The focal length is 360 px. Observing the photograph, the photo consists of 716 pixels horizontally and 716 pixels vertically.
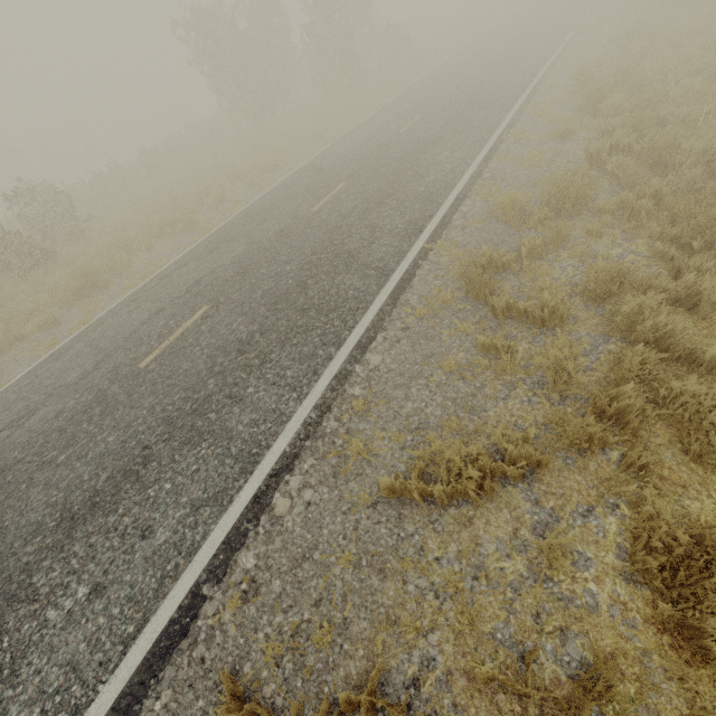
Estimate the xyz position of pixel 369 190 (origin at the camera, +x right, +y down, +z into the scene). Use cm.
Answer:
(31, -445, 952)

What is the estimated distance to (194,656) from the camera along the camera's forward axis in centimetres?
320

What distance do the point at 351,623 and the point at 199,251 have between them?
9821 millimetres

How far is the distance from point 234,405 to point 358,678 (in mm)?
3432

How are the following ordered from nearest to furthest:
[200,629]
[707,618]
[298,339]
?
[707,618]
[200,629]
[298,339]

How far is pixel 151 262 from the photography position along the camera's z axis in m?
10.8

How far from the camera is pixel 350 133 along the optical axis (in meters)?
15.2

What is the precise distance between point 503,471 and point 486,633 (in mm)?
1333

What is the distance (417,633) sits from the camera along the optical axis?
2898mm

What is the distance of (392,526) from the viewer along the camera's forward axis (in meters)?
3.55

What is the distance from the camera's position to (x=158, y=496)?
434cm

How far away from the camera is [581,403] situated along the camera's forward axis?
12.9 ft

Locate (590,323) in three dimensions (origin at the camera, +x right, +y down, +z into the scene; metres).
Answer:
(3.02, -0.44, 4.66)

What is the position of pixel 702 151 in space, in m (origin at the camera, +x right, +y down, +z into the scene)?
(6.43, -3.86, 6.69)

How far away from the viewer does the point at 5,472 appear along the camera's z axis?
17.6 feet

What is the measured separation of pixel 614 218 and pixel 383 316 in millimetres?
4328

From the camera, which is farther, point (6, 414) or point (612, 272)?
point (6, 414)

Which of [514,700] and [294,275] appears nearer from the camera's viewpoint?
[514,700]

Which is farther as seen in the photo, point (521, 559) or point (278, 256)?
point (278, 256)

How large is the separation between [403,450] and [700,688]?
8.84 ft

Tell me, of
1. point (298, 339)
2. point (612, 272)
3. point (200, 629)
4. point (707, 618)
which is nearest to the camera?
point (707, 618)

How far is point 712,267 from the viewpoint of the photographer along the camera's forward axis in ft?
15.3
